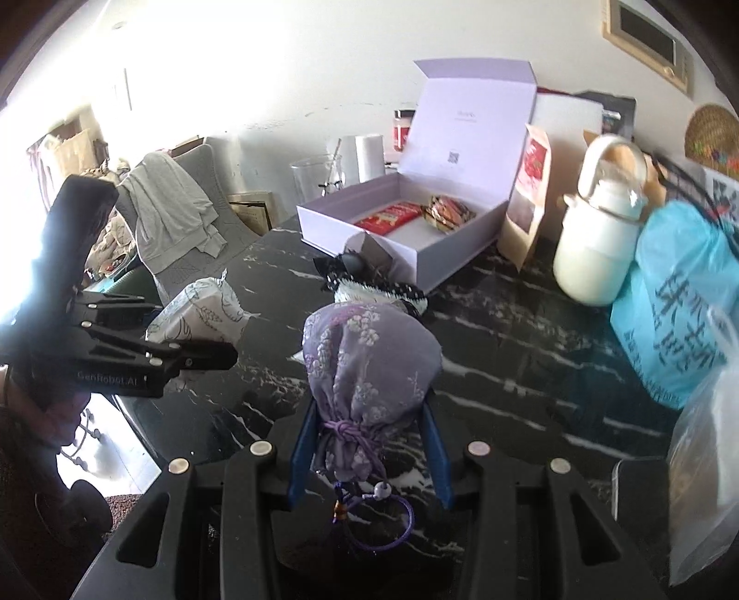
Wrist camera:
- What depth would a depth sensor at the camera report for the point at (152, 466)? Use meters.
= 0.173
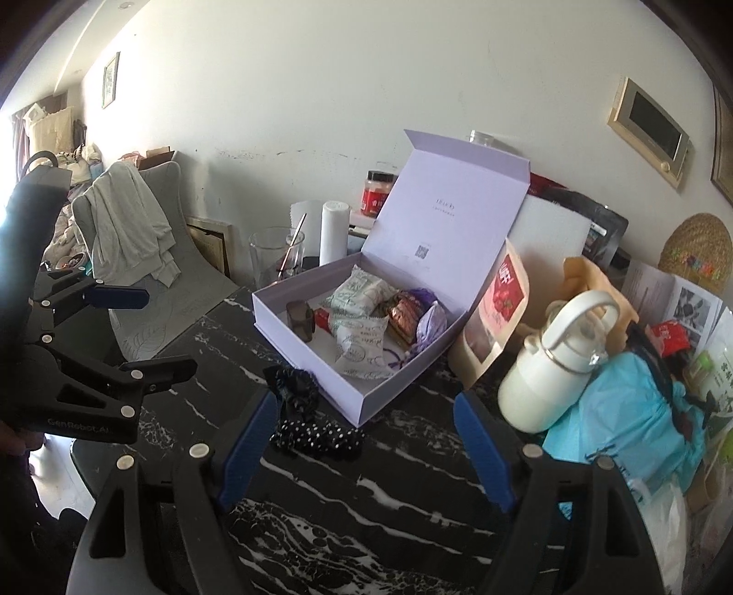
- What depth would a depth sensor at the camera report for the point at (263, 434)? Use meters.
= 0.090
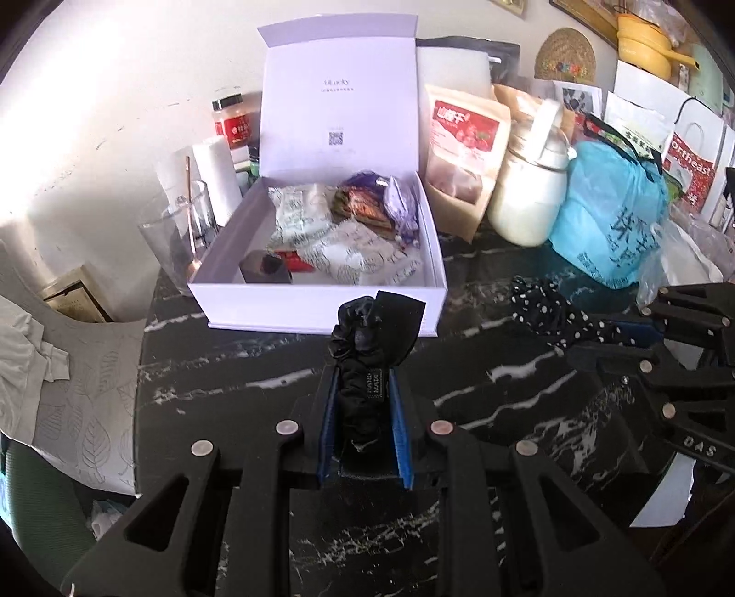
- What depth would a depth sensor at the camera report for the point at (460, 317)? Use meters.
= 0.262
